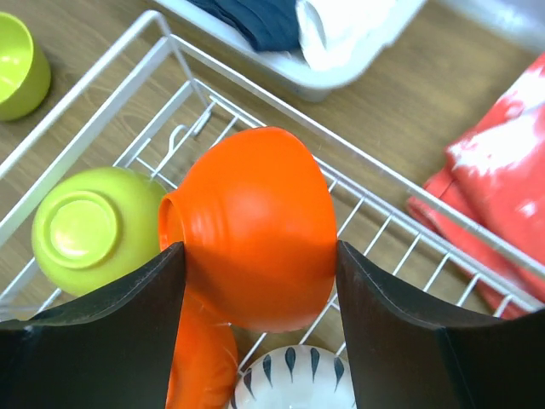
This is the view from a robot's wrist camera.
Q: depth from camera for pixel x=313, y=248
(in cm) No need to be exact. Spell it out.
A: Fourteen centimetres.
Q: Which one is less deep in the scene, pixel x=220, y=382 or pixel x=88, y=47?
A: Pixel x=220, y=382.
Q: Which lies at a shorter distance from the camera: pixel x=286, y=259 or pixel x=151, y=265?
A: Pixel x=151, y=265.
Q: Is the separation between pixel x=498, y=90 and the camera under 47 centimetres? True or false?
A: True.
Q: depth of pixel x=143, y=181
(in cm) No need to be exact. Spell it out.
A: Twenty-five centimetres.
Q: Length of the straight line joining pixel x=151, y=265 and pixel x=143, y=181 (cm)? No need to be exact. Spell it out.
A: Fifteen centimetres.
